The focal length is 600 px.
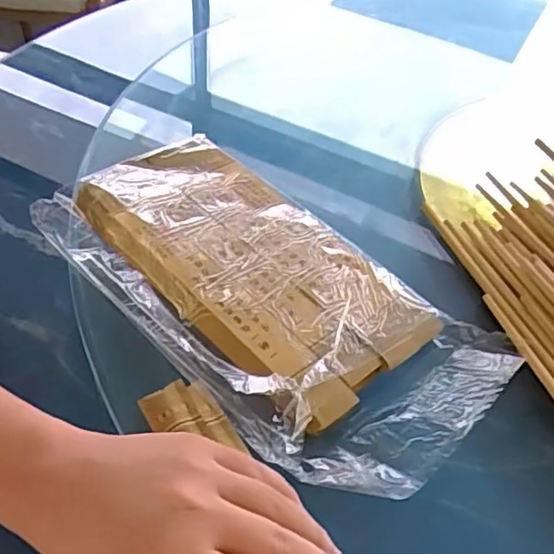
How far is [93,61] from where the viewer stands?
2.673m

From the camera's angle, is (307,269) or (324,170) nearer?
(307,269)

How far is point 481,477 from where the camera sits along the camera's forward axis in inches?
14.90

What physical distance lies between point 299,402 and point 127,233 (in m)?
0.191

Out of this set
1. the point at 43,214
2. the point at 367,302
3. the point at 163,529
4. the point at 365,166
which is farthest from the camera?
the point at 365,166

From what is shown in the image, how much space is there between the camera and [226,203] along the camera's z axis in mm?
467

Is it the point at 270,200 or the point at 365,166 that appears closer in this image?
the point at 270,200

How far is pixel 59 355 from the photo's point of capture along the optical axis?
16.71 inches

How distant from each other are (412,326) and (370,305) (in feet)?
0.103

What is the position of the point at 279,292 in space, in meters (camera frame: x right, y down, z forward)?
(0.002, 0.011, 0.409)

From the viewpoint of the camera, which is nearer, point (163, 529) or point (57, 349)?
point (163, 529)

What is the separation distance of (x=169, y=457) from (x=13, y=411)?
95mm

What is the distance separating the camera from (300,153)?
2.227 m

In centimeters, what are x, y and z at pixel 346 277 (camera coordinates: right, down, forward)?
(4.9, 0.1, 42.2)

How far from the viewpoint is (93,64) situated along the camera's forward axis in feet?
8.731

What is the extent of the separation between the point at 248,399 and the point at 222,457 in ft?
0.177

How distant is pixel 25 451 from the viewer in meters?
0.289

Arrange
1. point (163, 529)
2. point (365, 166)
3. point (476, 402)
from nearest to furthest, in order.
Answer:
1. point (163, 529)
2. point (476, 402)
3. point (365, 166)

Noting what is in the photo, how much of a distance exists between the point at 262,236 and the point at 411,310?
0.393 ft

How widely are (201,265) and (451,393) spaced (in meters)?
0.187

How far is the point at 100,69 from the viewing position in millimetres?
2678

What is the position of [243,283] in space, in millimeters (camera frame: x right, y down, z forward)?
(-23, 5, 411)

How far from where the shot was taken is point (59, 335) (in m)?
0.439
